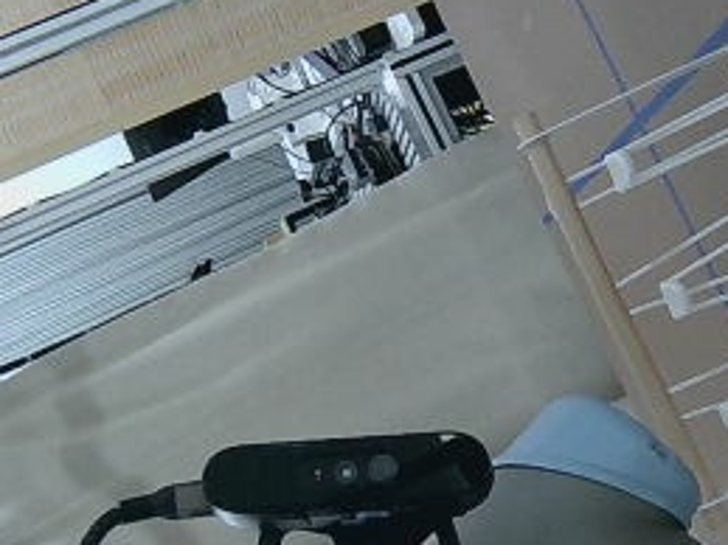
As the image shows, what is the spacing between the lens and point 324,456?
15.14 inches

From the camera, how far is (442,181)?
1955 millimetres

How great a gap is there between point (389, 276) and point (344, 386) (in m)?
0.176

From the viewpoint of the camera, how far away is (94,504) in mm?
1865

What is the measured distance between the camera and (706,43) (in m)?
0.861

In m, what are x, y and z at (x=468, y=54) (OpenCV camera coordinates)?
(0.114, -0.233, 1.425)

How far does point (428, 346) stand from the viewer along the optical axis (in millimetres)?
1912

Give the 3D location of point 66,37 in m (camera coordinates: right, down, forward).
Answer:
(-0.305, -0.240, 1.414)

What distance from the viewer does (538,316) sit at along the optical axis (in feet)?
6.309

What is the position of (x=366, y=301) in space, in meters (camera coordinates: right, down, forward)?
(0.005, 0.044, 1.922)

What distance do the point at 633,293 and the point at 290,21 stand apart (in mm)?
843

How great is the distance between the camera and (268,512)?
0.383 meters

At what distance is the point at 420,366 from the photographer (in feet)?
6.255

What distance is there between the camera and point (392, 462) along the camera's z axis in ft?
1.247

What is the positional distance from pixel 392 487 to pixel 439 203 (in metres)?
1.583
